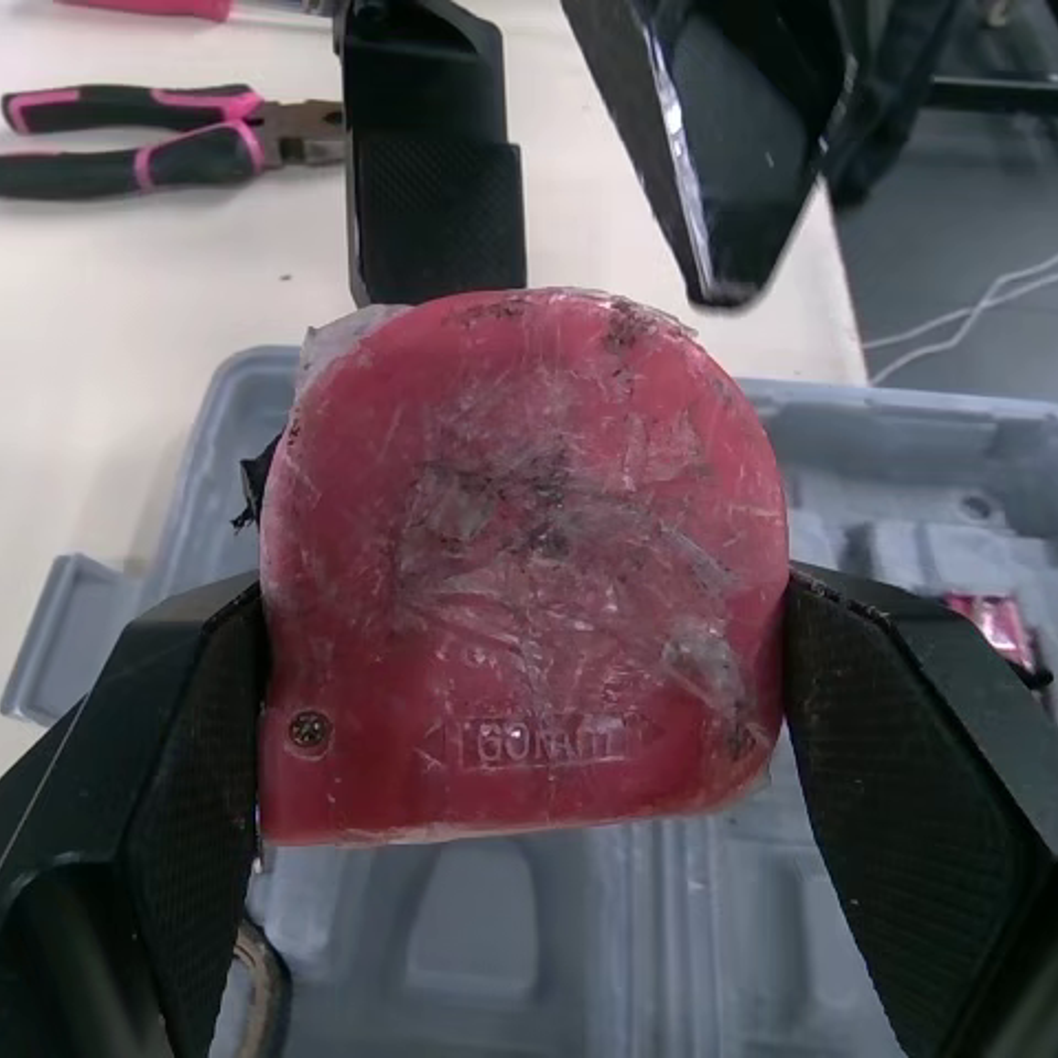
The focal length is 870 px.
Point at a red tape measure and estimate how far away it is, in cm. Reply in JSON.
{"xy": [519, 598], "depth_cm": 9.2}
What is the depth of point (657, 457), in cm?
9.6
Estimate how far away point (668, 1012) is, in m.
0.167
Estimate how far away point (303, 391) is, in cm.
9.5
